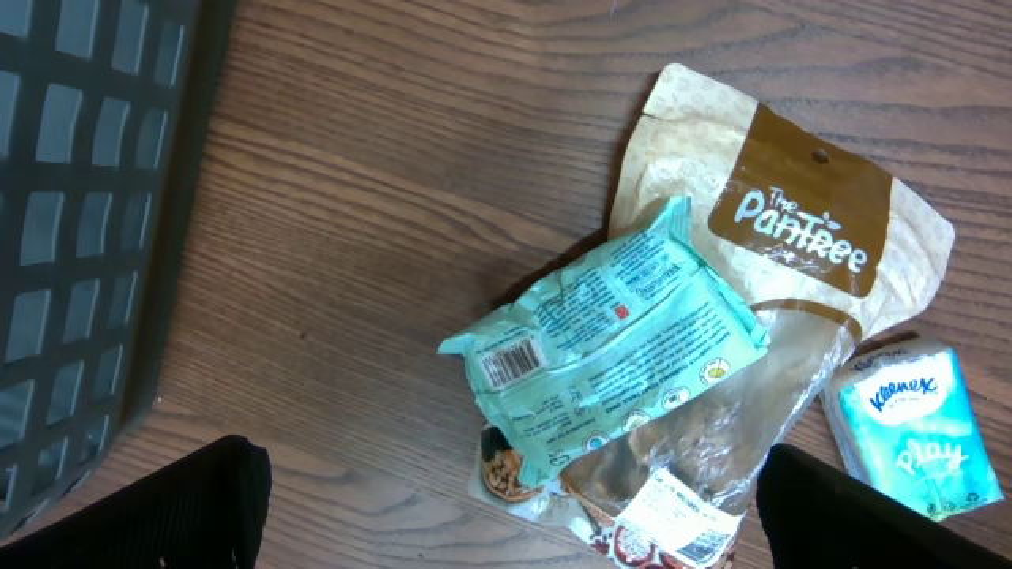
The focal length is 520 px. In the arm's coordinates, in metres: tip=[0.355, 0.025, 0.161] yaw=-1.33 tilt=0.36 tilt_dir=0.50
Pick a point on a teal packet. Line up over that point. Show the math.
Teal packet: at (630, 329)
Spot straight below the gripper: (534, 329)
Gap right in the picture: about 0.040 m
Gap up in the picture: about 0.003 m
Picture right, in the arm's axes = (cos(yaw), sin(yaw)) = (cos(-1.33), sin(-1.33)) = (0.238, -0.971)
Picture up, in the arm's axes = (-sin(yaw), cos(yaw)) = (0.971, 0.238)
Move = gap right * picture right + gap up * picture up = 0.040 * (0.238, -0.971) + 0.003 * (0.971, 0.238) = (0.012, -0.038) m
New position = tip + move = (0.355, 0.025) + (0.012, -0.038) = (0.367, -0.013) m
Length of the move = sqrt(0.012^2 + (-0.038)^2) = 0.040 m
Lined up before moving (within 0.02 m)? 0.040 >= 0.02, so no
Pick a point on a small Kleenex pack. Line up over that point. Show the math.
Small Kleenex pack: at (894, 395)
Spot straight below the gripper: (534, 329)
Gap right in the picture: about 0.156 m
Gap up in the picture: about -0.027 m
Picture right, in the arm's axes = (cos(yaw), sin(yaw)) = (cos(-1.33), sin(-1.33)) = (0.238, -0.971)
Picture up, in the arm's axes = (-sin(yaw), cos(yaw)) = (0.971, 0.238)
Move = gap right * picture right + gap up * picture up = 0.156 * (0.238, -0.971) + (-0.027) * (0.971, 0.238) = (0.011, -0.158) m
New position = tip + move = (0.355, 0.025) + (0.011, -0.158) = (0.366, -0.133) m
Length of the move = sqrt(0.011^2 + (-0.158)^2) = 0.158 m
Lined up before moving (within 0.02 m)? 0.158 >= 0.02, so no
